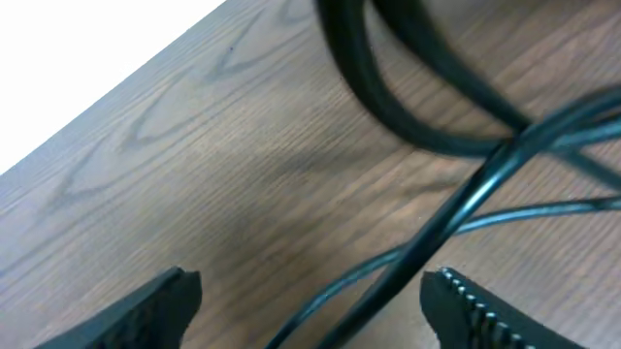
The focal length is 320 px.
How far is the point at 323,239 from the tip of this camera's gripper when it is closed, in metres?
0.121

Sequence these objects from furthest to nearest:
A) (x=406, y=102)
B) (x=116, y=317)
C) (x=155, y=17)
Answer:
(x=155, y=17) → (x=406, y=102) → (x=116, y=317)

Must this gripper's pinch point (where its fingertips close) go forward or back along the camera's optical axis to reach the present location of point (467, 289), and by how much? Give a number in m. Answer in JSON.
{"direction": "back", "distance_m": 0.019}

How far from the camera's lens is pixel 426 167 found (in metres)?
0.220

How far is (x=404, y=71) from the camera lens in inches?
10.41

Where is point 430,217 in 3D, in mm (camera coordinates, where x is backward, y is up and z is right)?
(-205, -28, 76)

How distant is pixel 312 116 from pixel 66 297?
246mm

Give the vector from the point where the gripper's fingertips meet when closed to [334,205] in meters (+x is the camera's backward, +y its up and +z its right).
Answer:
(-0.130, 0.012, 0.016)

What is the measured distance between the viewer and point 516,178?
0.201m

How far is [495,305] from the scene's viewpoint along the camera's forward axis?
0.069 m

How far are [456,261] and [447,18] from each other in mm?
215

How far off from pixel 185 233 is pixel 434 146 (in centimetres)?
20.0

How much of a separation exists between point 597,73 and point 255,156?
0.258 meters

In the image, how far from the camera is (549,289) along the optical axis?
0.170 m

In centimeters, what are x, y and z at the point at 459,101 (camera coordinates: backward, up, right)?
(-23.8, 5.6, 11.1)

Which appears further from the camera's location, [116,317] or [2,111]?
[2,111]

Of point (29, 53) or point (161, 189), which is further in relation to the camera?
point (29, 53)

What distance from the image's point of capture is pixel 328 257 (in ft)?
0.686

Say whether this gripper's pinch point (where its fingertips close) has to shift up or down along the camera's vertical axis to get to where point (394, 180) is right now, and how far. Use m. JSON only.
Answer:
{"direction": "up", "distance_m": 0.030}

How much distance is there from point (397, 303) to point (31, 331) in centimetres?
27.8

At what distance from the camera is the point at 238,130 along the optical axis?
282 millimetres

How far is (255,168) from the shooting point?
0.848 ft

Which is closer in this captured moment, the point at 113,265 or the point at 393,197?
the point at 393,197

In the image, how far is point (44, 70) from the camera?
1.036 feet

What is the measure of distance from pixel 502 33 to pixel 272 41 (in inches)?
8.34

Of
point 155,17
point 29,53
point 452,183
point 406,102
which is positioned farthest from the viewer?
point 155,17

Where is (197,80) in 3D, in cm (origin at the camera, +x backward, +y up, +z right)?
(-33.0, 9.9, -12.1)
